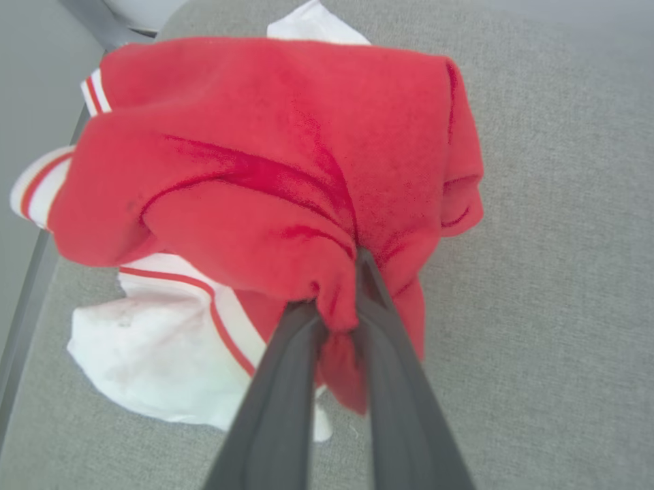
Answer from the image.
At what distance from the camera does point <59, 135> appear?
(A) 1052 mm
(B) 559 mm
(B)
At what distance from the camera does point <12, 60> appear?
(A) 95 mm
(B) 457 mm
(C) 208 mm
(B)
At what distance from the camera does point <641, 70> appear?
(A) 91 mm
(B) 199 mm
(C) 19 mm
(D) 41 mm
(B)
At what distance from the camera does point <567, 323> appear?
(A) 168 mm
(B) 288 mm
(A)
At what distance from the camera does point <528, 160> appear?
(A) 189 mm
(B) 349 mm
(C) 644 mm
(A)
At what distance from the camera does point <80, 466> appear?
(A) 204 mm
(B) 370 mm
(A)
